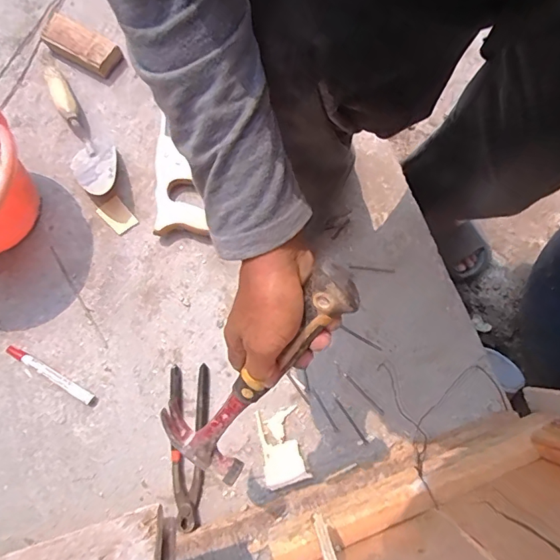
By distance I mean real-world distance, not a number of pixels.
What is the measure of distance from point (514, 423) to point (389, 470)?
18.8 centimetres

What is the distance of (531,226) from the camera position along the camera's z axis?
113.4 cm

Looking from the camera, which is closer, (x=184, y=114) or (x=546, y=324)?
(x=184, y=114)

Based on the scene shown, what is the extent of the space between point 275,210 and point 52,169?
0.620 metres

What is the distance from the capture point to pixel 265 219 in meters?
0.310

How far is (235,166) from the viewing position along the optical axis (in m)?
0.298

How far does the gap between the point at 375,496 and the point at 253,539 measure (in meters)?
0.177

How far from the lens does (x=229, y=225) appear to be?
318 mm

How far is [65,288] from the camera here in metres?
0.738

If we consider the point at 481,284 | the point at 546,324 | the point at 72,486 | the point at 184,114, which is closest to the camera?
the point at 184,114

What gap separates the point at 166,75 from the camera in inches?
10.57

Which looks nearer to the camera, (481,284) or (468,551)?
(468,551)

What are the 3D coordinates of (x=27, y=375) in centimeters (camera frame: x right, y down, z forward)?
(-38.4, 14.5, 71.2)

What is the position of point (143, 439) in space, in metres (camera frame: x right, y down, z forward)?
(-0.204, 0.237, 0.698)

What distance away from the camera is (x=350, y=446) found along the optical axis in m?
0.692

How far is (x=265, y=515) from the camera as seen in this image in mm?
635

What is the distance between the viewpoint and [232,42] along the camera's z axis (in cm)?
26.8

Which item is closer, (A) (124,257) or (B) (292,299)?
(B) (292,299)

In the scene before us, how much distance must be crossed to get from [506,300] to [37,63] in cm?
109.7

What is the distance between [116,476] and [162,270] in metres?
0.313

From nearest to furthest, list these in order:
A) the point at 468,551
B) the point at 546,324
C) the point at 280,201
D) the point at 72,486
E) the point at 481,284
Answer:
the point at 280,201
the point at 468,551
the point at 72,486
the point at 546,324
the point at 481,284

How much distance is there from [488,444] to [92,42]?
0.886 m

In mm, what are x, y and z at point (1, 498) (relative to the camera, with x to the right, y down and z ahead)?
(-406, 317, 689)
